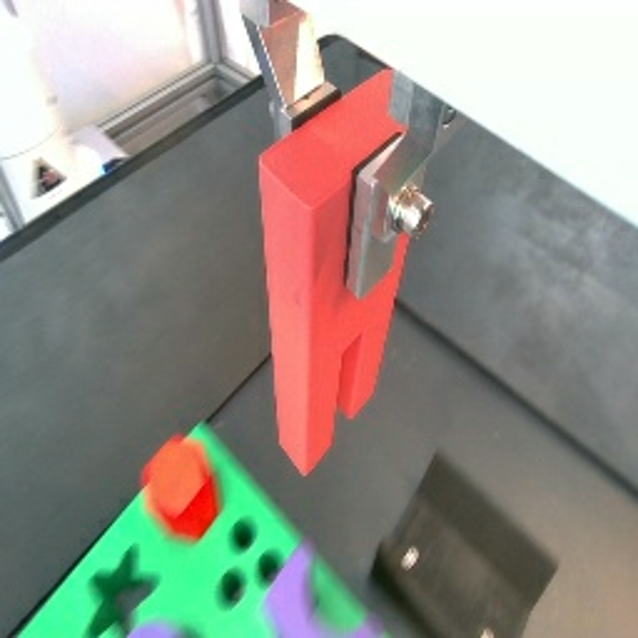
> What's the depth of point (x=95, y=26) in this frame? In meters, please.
0.768 m
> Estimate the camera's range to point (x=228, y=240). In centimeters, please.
45.1 cm
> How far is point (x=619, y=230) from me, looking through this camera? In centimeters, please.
39.6 cm
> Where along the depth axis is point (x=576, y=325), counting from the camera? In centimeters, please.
41.2 cm
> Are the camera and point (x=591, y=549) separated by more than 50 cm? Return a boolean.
false
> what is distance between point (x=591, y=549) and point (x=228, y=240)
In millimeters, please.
439 mm
